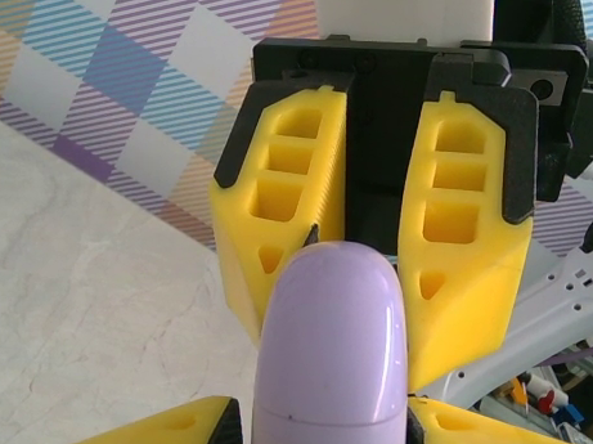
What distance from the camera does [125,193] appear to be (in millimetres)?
760

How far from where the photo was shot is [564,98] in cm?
14.1

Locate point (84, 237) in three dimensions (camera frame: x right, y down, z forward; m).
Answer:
(-0.240, 0.018, 0.577)

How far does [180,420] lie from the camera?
0.08 m

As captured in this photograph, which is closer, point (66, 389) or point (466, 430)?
point (466, 430)

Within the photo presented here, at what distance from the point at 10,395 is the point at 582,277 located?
46.8cm

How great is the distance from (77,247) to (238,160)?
1.640ft

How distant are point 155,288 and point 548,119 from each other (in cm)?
50.3

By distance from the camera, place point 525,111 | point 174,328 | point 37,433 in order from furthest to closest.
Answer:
point 174,328 > point 37,433 > point 525,111

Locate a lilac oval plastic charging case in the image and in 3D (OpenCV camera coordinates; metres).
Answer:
[331, 399], at (0.004, 0.023, 0.064)

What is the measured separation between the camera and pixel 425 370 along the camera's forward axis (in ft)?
0.30

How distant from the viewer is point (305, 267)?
72 mm

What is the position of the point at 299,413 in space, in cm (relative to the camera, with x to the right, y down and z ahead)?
(0.0, 2.5, 6.4)

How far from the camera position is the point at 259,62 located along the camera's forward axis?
14.6 cm

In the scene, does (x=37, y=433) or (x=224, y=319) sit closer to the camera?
(x=37, y=433)

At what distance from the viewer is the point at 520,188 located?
9.9 cm

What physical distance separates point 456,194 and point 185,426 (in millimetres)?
66

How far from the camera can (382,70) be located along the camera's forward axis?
13.9cm
